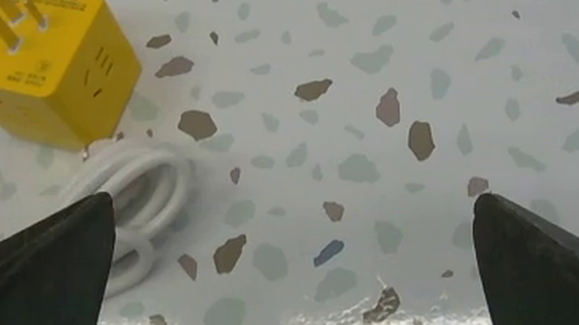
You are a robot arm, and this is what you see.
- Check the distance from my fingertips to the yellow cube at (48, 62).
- About 0.173 m.
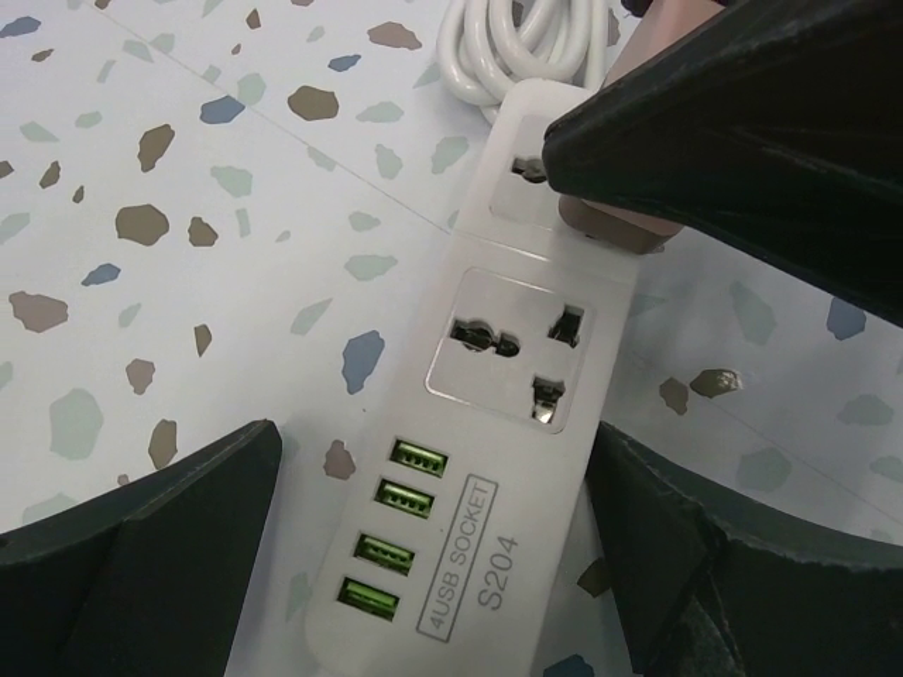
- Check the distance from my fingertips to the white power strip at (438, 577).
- About 0.041 m.
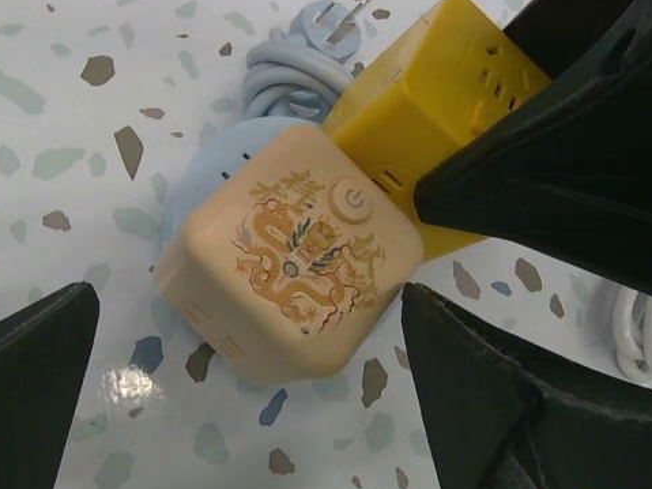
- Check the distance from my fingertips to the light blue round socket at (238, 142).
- About 0.084 m.
